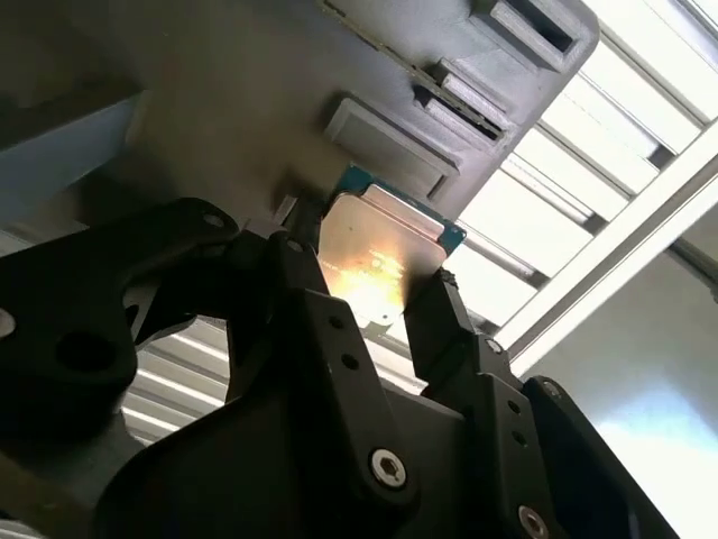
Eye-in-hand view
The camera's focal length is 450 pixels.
distance the cpu at column 377, row 253 and point column 101, row 245
Report lengths in centimeters. Number only. 8.1
What's the distance from my viewpoint to the cpu at column 377, row 253? Report lengths in centimeters. Number only. 14.2
Which of point column 711, row 261 and point column 101, row 245 is at the greater distance from the camera? point column 711, row 261
How much distance separates the camera from point column 127, row 91? Report lengths in centimeters. Number only. 17.2
How far apart are point column 711, row 261 and point column 429, row 281 in real space, point to point? Report lengths in centimeters. Number only. 40.6
